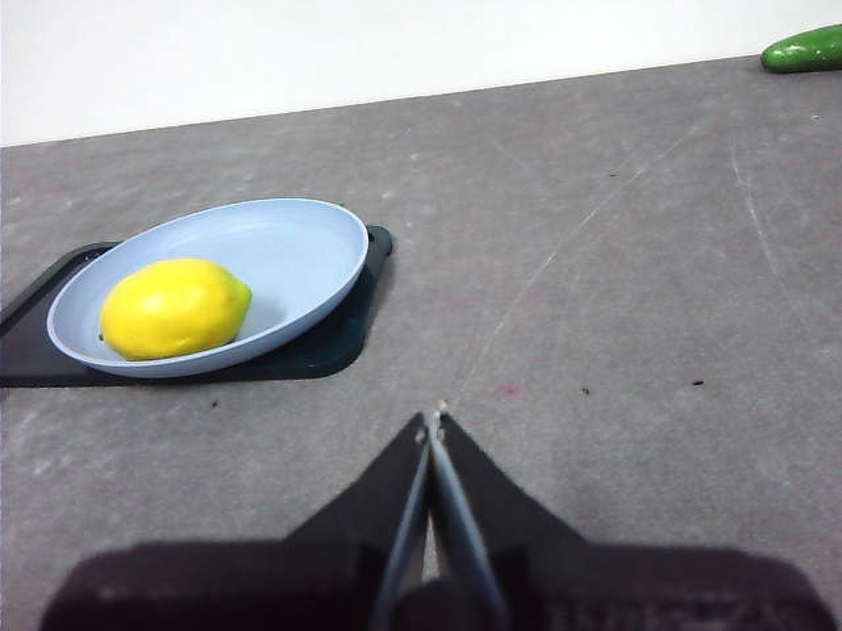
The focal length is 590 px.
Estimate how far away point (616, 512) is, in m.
0.24
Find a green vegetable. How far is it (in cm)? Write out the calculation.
Pixel: (808, 51)
Edge pixels: (801, 34), (804, 72)
Size in pixels = √((804 − 801)² + (72 − 34)²) = 38 px
Physical size ≈ 4.1 cm
Distance = focal length × physical size ÷ size in pixels = 590 × 4.1 ÷ 38 = 63.7 cm
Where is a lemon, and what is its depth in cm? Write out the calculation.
Pixel: (176, 308)
Edge pixels: (167, 259), (183, 354)
Size in pixels = √((183 − 167)² + (354 − 259)²) = 96 px
Physical size ≈ 5.5 cm
Distance = focal length × physical size ÷ size in pixels = 590 × 5.5 ÷ 96 = 33.8 cm
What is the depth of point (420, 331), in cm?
35.5
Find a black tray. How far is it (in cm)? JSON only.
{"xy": [329, 347], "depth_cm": 34.2}
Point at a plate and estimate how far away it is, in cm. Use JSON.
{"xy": [296, 250], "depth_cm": 42.9}
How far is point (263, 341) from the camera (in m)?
0.32
